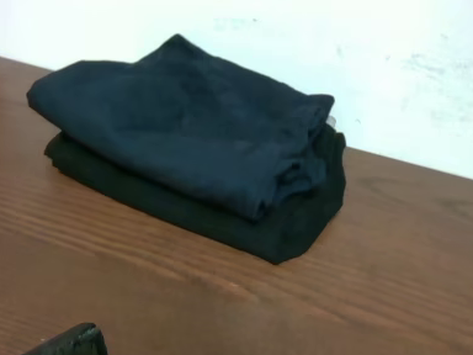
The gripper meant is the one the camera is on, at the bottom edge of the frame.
would 200 millimeters of forward travel leave the gripper short of the cloth seen at x=184, y=116
Yes
The gripper needs to line up with the cloth seen at x=184, y=116; what side-to-side move does that take? Use a full sentence.
Seen from the wrist camera, the cloth seen at x=184, y=116 is offset from the fingertips by 119 millimeters to the left.
